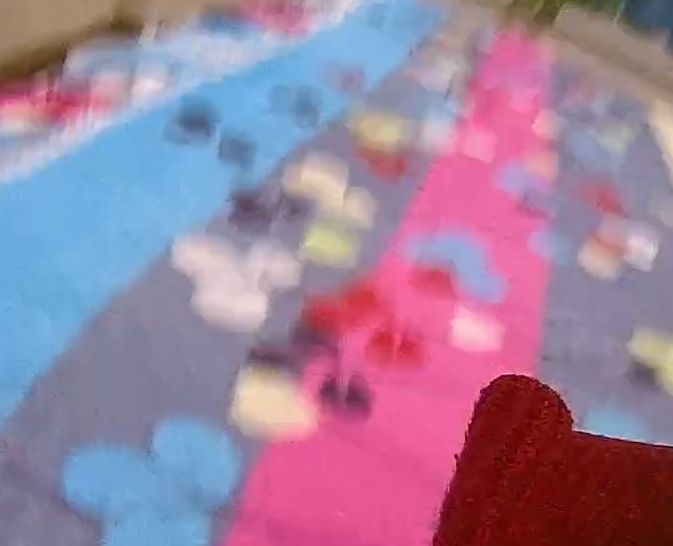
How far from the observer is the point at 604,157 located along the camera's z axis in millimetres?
877

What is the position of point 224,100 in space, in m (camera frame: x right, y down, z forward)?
(-0.096, -0.146, 0.607)

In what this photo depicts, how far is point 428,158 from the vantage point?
654 millimetres

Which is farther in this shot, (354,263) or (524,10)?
(524,10)

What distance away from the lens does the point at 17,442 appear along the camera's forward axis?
261 mm

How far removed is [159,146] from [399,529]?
1.067ft

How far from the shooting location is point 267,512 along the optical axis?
273 mm

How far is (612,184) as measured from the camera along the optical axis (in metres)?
0.80

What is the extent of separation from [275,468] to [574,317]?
11.01 inches

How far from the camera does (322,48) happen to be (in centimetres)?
83.5

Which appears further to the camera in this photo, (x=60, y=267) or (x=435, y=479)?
(x=60, y=267)

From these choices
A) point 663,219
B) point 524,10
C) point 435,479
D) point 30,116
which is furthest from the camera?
point 524,10

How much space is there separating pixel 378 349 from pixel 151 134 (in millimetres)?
245

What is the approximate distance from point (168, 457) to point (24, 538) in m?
0.07

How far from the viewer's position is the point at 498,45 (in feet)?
4.08

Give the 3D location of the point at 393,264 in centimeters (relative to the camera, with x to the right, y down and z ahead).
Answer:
(3.6, -0.5, 47.2)

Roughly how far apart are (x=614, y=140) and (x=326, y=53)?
0.43 meters

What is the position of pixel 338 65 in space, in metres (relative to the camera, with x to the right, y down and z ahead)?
(-0.004, -0.231, 0.798)

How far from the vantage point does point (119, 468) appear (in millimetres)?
268

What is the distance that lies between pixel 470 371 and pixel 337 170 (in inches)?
8.95

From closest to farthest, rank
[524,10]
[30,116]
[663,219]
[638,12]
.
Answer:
[30,116]
[663,219]
[524,10]
[638,12]

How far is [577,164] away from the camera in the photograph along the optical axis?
802 mm
